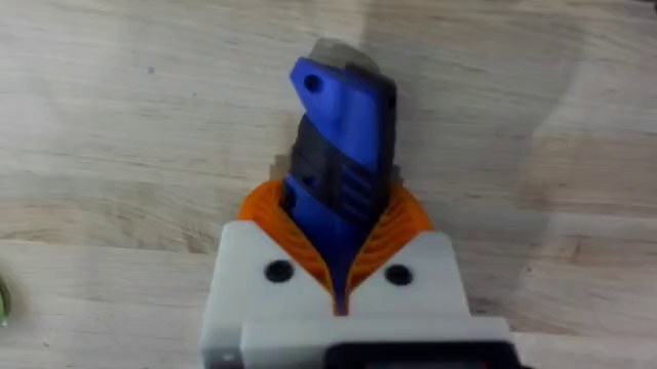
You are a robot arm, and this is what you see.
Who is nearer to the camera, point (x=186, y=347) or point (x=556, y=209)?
Point (x=556, y=209)
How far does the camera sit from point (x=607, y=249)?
21.7 centimeters
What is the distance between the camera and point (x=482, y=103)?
18.4 centimeters
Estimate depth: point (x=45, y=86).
18.9 centimeters
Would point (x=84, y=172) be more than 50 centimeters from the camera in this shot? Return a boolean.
False
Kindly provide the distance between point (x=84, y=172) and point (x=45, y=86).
4.8 centimeters
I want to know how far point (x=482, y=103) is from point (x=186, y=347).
24.9 centimeters
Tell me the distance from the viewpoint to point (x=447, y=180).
20.2 centimeters
